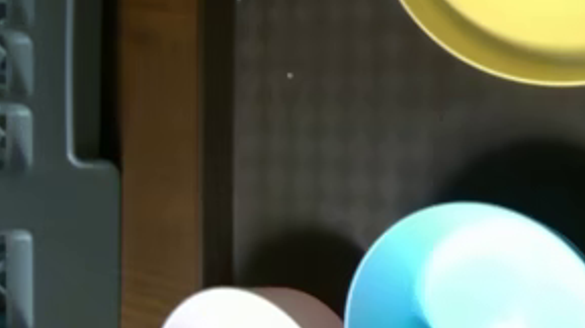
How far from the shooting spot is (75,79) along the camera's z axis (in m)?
0.417

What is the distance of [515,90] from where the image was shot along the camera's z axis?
0.285 metres

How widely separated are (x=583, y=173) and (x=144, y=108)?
268 millimetres

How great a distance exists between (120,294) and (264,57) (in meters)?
0.187

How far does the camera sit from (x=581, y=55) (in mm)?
263

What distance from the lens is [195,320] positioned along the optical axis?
0.359 metres

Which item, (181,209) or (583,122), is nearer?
(583,122)

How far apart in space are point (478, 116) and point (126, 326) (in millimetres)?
274

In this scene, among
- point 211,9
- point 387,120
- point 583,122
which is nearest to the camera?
point 583,122

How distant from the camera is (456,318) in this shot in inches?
12.12

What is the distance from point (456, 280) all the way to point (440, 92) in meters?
0.090

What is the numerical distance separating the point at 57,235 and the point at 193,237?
0.076 m

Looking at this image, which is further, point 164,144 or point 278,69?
point 164,144

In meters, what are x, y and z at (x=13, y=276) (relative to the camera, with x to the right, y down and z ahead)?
(-0.151, 0.062, 0.402)

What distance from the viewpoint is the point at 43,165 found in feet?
1.327

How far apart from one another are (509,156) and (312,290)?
5.21 inches

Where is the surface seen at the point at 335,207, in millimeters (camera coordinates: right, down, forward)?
(24, 23, 348)

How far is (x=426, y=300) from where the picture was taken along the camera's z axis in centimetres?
31.5

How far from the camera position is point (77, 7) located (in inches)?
16.31

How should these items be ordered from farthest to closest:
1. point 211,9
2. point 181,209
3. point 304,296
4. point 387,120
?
point 181,209 > point 211,9 > point 304,296 > point 387,120

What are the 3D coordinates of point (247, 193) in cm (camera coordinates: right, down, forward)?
(-2.3, 1.6, 38.2)

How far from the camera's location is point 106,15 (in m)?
0.441

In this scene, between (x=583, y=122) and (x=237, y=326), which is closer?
(x=583, y=122)
